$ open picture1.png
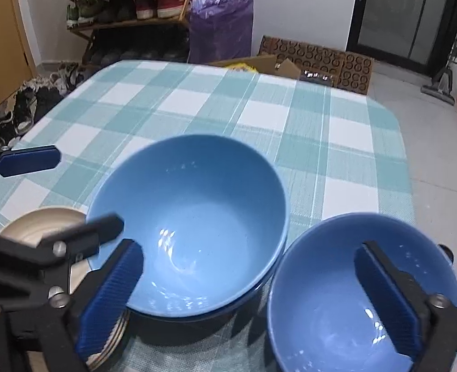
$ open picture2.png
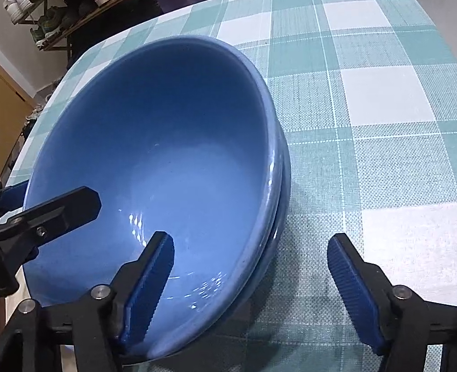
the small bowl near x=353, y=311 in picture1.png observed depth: 23 centimeters
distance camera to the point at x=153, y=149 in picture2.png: 19 centimeters
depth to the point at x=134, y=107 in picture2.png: 18 centimeters
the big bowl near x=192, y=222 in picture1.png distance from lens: 30 centimeters
